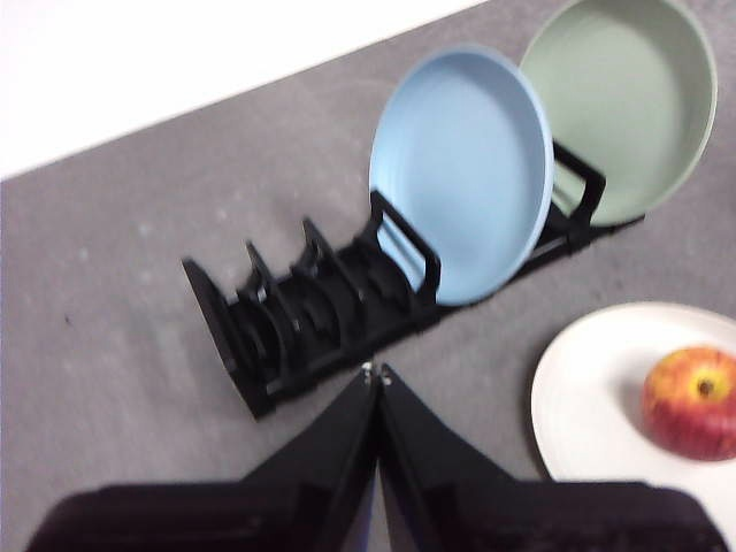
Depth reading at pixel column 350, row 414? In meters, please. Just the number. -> 0.102
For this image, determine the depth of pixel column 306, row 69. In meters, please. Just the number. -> 0.760
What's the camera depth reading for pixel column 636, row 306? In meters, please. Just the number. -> 0.426
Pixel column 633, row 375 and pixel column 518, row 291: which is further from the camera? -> pixel column 518, row 291
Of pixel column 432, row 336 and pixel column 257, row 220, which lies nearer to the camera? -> pixel column 432, row 336
